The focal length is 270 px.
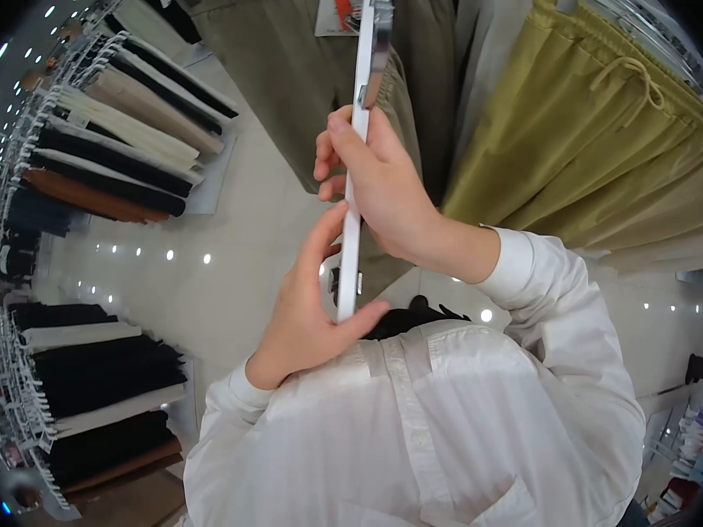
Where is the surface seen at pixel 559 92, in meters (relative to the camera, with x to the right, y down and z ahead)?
(0.257, -0.217, 0.208)

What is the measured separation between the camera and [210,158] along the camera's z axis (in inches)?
59.80

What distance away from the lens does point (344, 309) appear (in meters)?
0.197

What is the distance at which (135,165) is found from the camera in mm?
958

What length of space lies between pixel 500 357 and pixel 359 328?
12.6 centimetres

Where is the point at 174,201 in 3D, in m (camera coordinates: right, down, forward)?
(-0.959, -0.345, 1.210)

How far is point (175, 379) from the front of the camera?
1.449 m

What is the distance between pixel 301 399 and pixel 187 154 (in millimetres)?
1559

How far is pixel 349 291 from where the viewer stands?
0.195m

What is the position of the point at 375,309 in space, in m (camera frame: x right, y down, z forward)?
(0.018, 0.034, 0.197)

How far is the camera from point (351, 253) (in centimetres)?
19.2

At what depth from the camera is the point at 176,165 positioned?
114.8cm

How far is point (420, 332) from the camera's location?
0.259 meters

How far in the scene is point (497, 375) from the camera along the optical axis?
0.600 ft
